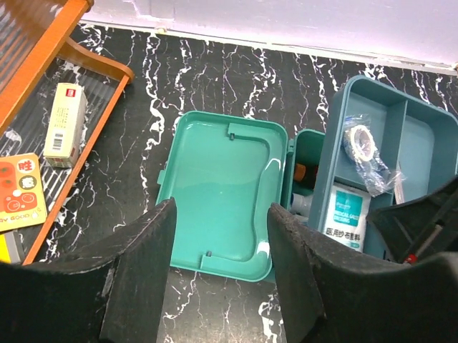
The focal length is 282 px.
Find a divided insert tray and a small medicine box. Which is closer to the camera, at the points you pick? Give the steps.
Divided insert tray: pixel (411, 135), depth ≈ 32.3 cm
Small medicine box: pixel (64, 121), depth ≈ 39.0 cm
Compare the depths: 32.3 < 39.0
Closer: divided insert tray
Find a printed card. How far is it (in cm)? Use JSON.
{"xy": [18, 193], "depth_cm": 39.0}
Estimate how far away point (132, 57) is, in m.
0.510
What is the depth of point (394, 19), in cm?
56.1
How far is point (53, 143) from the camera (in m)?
0.379
